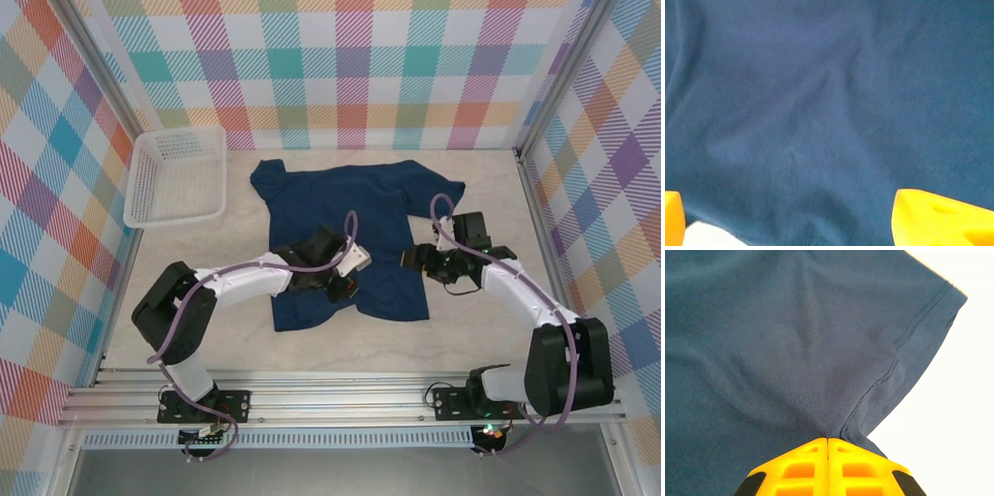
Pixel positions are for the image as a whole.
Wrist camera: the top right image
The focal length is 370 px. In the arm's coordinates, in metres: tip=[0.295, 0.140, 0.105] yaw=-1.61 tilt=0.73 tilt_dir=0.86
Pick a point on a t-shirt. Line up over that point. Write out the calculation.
T-shirt: pixel (795, 62)
Going straight down, the gripper lands at: (904, 138)
Offset right in the picture ≈ -0.061 m
Offset up in the picture ≈ 0.037 m
Picture right, in the arm's axes = (cos(yaw), sin(yaw)) = (cos(-1.61), sin(-1.61)) = (-0.039, -0.999)
Picture up, in the arm's axes = (-sin(yaw), cos(yaw)) = (0.999, -0.039)
Move = offset right * picture right + offset up * picture up = -0.061 * (-0.039, -0.999) + 0.037 * (0.999, -0.039) = (0.039, 0.059) m
New position = tip + move = (0.295, 0.140) + (0.039, 0.059) = (0.334, 0.199) m
Distance to move = sqrt(0.039^2 + 0.059^2) = 0.071 m
Lined up before moving (within 0.02 m)? 0.071 >= 0.02, so no
